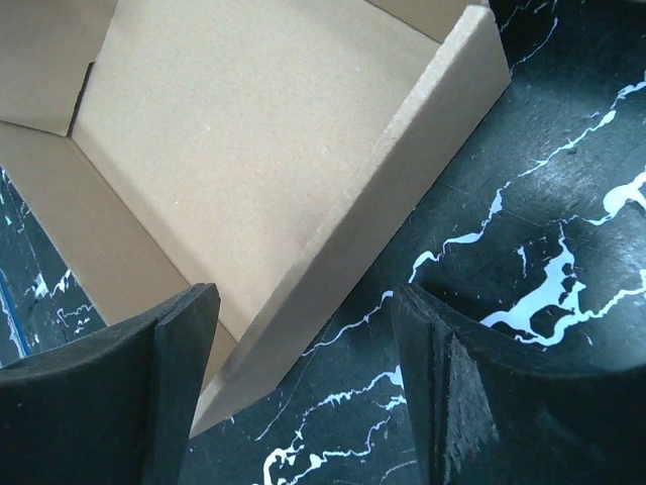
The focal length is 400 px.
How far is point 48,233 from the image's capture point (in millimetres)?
210

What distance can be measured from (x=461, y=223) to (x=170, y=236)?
0.174 m

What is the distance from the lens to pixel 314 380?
200 millimetres

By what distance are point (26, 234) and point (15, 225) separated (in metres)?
0.023

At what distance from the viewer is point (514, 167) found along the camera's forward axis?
149 millimetres

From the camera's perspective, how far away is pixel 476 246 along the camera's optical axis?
15.7 centimetres

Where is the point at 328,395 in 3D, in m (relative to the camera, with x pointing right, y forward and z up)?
(0.002, 0.196, -0.074)

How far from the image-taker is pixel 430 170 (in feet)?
0.481

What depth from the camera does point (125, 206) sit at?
0.876 ft

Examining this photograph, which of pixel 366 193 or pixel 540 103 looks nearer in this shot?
pixel 366 193

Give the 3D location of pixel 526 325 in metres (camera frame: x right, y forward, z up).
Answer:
(0.077, 0.149, -0.030)

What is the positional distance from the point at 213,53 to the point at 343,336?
0.561 feet

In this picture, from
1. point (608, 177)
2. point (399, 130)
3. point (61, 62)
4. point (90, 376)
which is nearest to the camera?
point (90, 376)

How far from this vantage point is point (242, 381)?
16.1cm

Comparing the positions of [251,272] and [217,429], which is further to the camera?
[217,429]

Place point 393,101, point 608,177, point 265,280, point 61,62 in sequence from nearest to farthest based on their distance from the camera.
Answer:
point 608,177 < point 393,101 < point 265,280 < point 61,62

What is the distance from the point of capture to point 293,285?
0.428 ft

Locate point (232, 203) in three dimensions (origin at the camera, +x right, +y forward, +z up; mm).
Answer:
(-50, 218, 23)

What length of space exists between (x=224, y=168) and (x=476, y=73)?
0.473ft

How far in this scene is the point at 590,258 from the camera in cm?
13.7

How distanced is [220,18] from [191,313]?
0.573ft

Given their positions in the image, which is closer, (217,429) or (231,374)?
(231,374)

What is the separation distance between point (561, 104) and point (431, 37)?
5.7 cm
